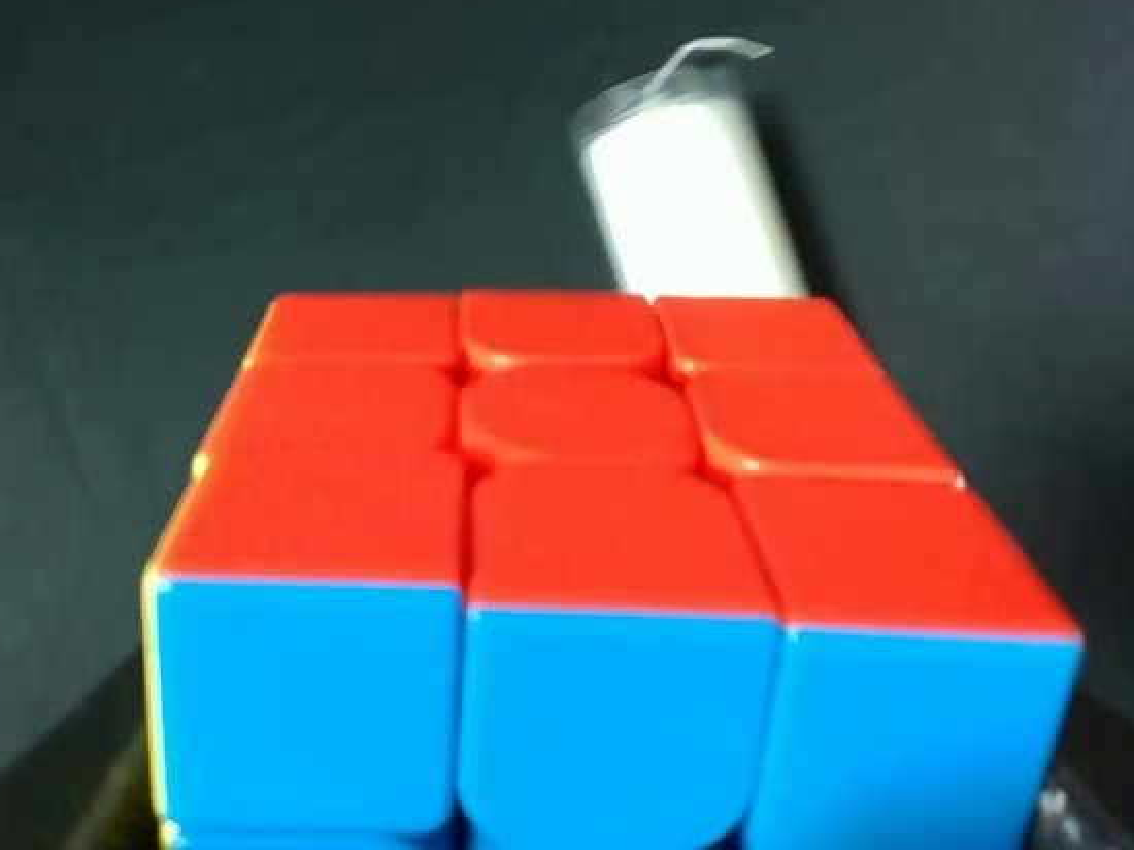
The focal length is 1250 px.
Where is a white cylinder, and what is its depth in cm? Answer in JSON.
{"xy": [675, 174], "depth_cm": 36.8}
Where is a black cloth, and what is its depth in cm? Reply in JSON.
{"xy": [149, 97], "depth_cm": 45.2}
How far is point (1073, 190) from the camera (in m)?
0.387
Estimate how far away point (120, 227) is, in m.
0.449
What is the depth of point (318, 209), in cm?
43.5
